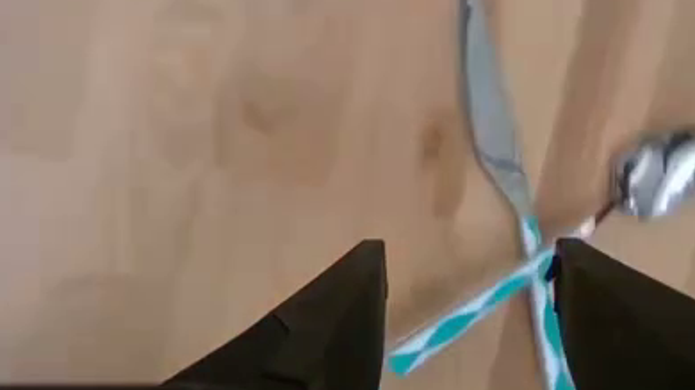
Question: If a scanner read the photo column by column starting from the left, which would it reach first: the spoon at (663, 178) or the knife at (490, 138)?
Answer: The knife

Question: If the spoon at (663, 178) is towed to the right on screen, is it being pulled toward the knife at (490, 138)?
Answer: No

